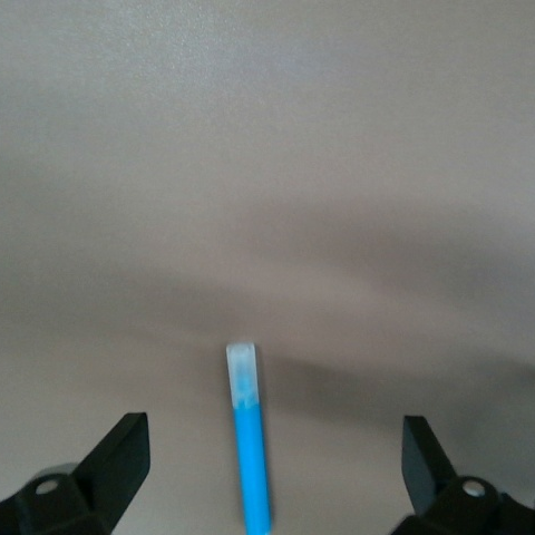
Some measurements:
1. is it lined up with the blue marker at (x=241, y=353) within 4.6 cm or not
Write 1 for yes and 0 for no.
1
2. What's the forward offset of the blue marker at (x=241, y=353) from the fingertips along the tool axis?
7.6 cm.
